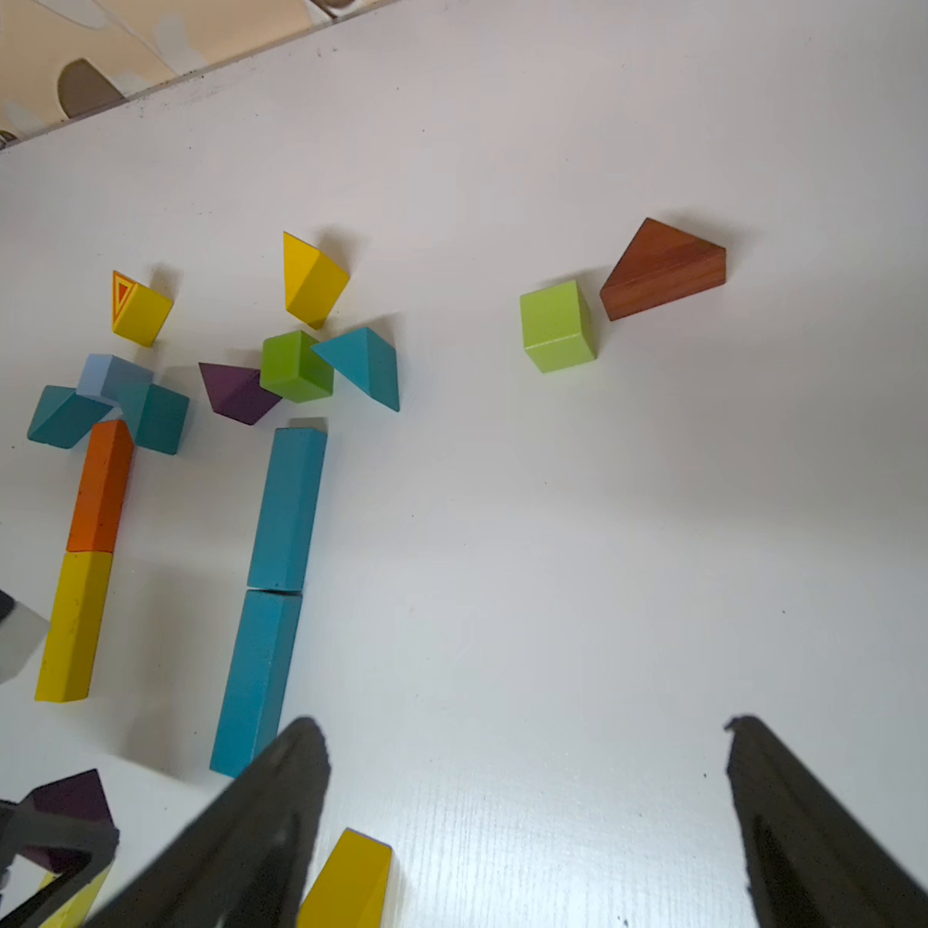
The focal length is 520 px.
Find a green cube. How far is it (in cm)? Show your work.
Position in the image: (554, 311)
Edges: (522, 336), (590, 318)
Size in pixels = sqrt((590 - 522)^2 + (336 - 318)^2) = 70 px
Physical size: about 3.4 cm
Distance from the camera = focal length * physical size / size in pixels = 520 * 3.4 / 70 = 25.3 cm
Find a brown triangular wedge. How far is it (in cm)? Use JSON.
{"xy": [673, 265], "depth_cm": 24.2}
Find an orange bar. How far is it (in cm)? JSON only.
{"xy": [111, 446], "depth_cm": 37.6}
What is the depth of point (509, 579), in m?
0.263
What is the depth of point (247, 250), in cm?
39.3
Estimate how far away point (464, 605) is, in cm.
26.8
